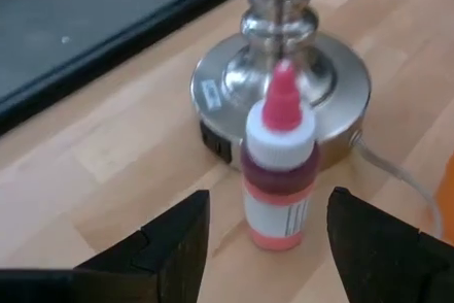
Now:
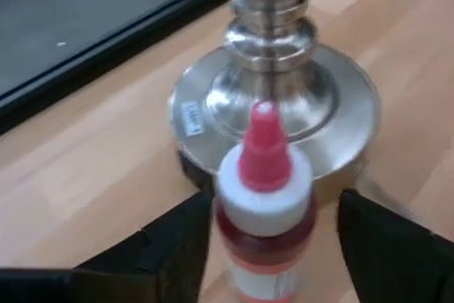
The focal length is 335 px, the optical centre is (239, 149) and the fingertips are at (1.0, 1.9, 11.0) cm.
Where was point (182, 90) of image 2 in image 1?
[201, 71]
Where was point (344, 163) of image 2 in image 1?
[342, 129]
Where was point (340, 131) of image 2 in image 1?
[337, 105]
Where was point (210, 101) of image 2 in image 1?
[227, 80]
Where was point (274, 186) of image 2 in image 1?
[289, 127]
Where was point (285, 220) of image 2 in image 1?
[297, 154]
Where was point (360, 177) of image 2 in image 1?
[356, 145]
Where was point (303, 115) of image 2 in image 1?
[306, 91]
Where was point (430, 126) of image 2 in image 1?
[418, 103]
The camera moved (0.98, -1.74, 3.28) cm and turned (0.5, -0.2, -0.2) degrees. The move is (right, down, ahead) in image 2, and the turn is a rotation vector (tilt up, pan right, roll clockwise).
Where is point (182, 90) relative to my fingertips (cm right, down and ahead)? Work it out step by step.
In image 1: (201, 71)
Lens distortion: small
Without the rotation = (201, 71) rotated by (-0.5, 0.2, 0.2) degrees = (203, 74)
Shift in x = 203 - 182 = 21 px
Pixels from centre = 203 - 239 = -36 px
Depth = (focal length × move right - pixels from centre × move ahead) / shift = (335 × 0.98 - (-36) × 3.28) / 21 = (328.3 - (-118.08)) / 21 = 446.38 / 21 = 21.3 cm
Right of the camera = (x - centre x) × depth / focal length = (182 - 239) × 21.3 / 335 = -3.6 cm
Down from the camera = (y - centre y) × depth / focal length = (90 - 149) × 21.3 / 335 = -3.8 cm
From the fingertips = (right, down, depth) - fingertips = (-3.6, -3.8, 21.3) - (1.0, 1.9, 11.0) = (-4.6, -5.7, 10.3) cm
Is that point where the fingertips would close? no
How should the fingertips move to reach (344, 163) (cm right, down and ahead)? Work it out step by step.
In image 1: (342, 129)
Lens distortion: small
Without the rotation = (342, 129) rotated by (-0.5, 0.2, 0.2) degrees = (343, 132)
Shift in y = 132 - 163 = -31 px
Pixels from centre = 132 - 149 = -17 px
Depth = (focal length × move down - pixels from centre × move ahead) / shift = (335 × (-1.74) - (-17) × 3.28) / (-31) = (-582.9 - (-55.76)) / (-31) = -527.14 / (-31) = 17.0 cm
Right of the camera = (x - centre x) × depth / focal length = (344 - 239) × 17.0 / 335 = 5.3 cm
Down from the camera = (y - centre y) × depth / focal length = (163 - 149) × 17.0 / 335 = 0.7 cm
From the fingertips = (right, down, depth) - fingertips = (5.3, 0.7, 17.0) - (1.0, 1.9, 11.0) = (4.3, -1.2, 6.0) cm
Is that point where the fingertips would close? no
